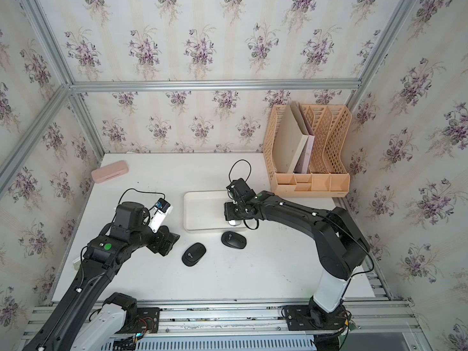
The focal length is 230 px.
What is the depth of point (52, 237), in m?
0.872
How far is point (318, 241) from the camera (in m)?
0.496
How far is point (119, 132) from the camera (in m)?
1.178
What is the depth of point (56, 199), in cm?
90.4
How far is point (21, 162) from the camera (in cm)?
68.1
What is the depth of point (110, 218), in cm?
57.5
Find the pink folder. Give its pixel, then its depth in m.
(303, 166), 1.003 m
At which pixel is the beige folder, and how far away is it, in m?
(290, 134), 1.003 m
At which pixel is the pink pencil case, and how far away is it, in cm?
(104, 172), 111.5 cm
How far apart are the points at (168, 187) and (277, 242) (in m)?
0.527
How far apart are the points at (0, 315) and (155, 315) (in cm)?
42.5
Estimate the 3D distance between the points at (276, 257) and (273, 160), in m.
0.510
